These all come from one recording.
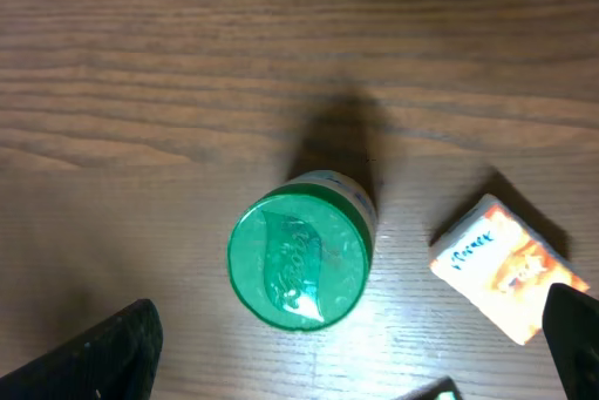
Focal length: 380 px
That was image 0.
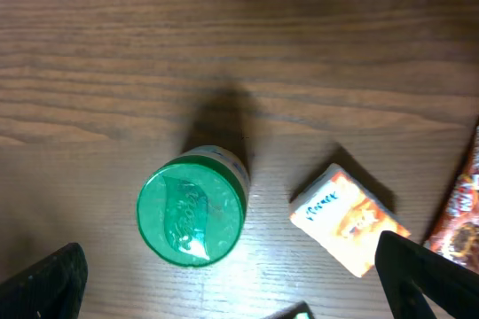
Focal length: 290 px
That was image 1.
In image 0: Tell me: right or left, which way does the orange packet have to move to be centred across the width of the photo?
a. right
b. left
b
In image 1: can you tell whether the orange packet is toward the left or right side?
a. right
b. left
a
